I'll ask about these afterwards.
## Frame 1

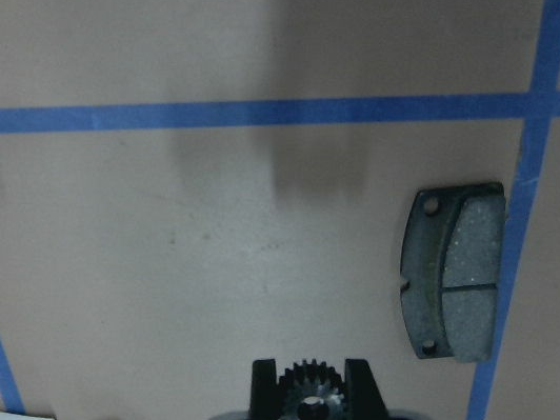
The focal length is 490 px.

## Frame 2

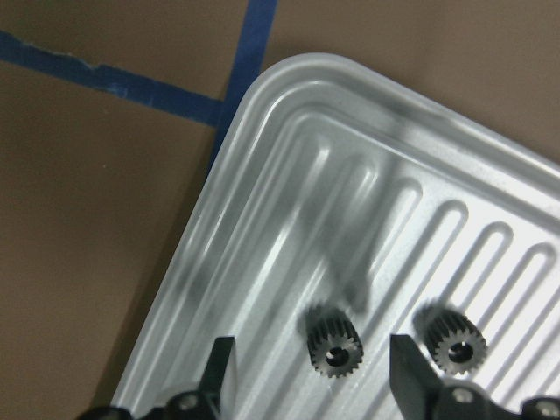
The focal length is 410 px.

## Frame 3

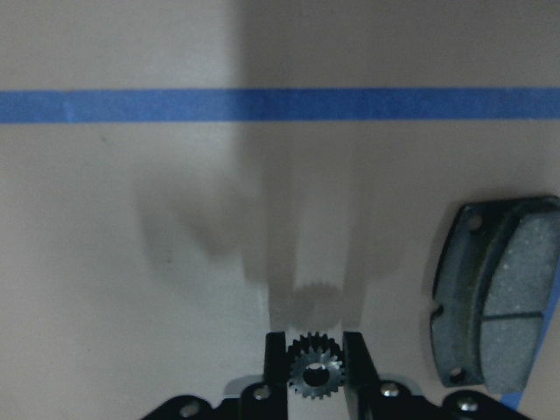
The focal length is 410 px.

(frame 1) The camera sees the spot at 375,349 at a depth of 24.0 cm.
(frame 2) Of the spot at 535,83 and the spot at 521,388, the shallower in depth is the spot at 535,83.
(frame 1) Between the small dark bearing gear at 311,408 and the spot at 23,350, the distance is 17.8 cm.
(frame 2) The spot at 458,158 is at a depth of 15.0 cm.
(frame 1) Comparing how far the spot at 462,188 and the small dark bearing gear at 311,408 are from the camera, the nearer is the small dark bearing gear at 311,408.
